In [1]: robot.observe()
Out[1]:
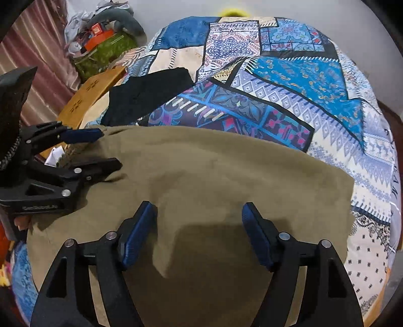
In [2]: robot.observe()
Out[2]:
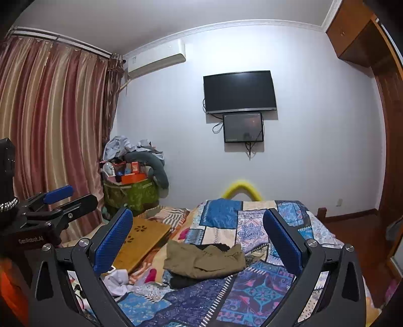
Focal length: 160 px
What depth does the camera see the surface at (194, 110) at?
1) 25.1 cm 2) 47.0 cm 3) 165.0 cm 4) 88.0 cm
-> 3)
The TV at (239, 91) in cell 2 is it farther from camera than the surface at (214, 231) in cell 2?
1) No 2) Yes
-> 2)
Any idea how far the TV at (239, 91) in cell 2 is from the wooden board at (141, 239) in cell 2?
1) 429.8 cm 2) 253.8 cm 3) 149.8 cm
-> 3)
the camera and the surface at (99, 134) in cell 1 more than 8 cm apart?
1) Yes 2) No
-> 1)
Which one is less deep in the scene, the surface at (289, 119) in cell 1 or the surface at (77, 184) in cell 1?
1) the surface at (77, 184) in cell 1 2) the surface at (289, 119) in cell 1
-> 1)
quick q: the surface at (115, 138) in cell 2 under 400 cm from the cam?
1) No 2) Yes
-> 2)
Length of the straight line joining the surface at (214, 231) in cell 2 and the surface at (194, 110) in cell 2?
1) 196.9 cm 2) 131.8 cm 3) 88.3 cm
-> 2)
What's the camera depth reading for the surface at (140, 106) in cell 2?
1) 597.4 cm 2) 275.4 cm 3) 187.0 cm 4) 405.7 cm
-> 3)
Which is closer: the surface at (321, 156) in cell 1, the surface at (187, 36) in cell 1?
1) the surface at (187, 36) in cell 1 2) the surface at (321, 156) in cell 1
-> 2)
